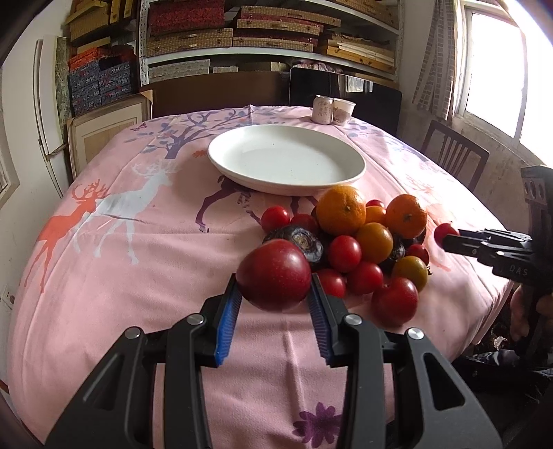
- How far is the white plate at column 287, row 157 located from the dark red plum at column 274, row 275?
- ~307 millimetres
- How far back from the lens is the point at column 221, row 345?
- ~68 millimetres
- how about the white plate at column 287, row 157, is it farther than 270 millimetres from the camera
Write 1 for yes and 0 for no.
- 1
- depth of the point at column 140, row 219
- ~227 millimetres
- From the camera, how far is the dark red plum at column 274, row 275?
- ~97 millimetres
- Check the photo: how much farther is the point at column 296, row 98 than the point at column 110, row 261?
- ~992 millimetres
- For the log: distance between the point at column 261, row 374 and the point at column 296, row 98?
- ~1396 millimetres
